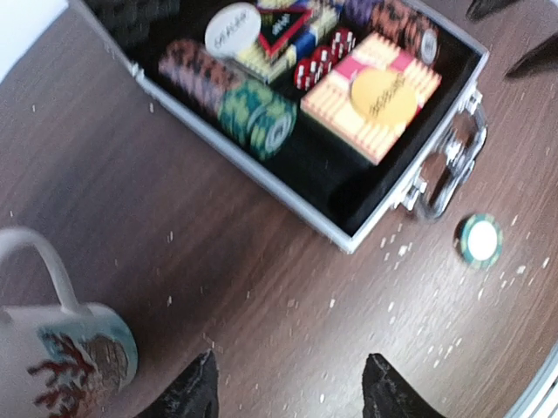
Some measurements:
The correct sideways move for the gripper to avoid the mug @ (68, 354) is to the right.
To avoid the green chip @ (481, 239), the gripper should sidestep left.
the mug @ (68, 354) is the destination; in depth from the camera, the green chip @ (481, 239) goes closer
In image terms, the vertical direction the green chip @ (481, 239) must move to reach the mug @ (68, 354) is down.
